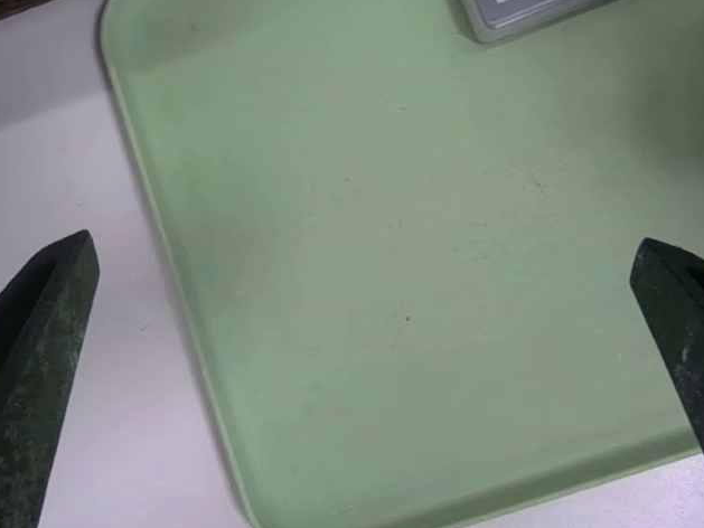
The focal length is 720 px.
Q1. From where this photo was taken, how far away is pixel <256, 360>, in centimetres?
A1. 31 cm.

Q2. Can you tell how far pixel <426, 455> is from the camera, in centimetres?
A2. 31 cm.

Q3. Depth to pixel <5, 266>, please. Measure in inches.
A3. 12 in.

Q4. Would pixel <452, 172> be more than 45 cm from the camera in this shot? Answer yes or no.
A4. No.

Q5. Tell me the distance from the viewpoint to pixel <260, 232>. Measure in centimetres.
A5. 31 cm.

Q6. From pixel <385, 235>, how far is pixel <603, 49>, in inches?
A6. 5 in.

